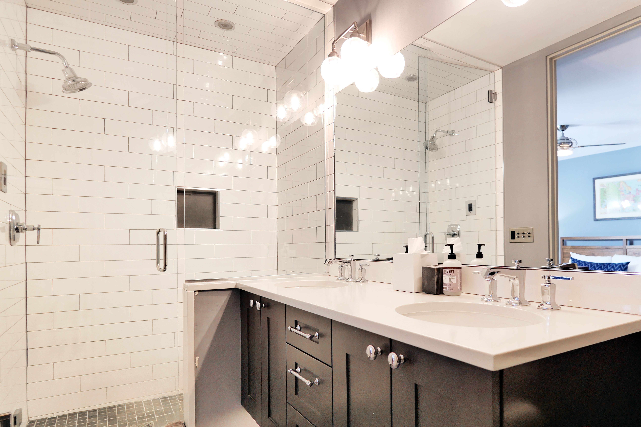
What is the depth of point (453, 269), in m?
1.17
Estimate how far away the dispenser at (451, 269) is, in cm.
119.9
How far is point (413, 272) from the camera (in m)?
1.25
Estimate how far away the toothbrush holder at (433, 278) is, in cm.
124.7
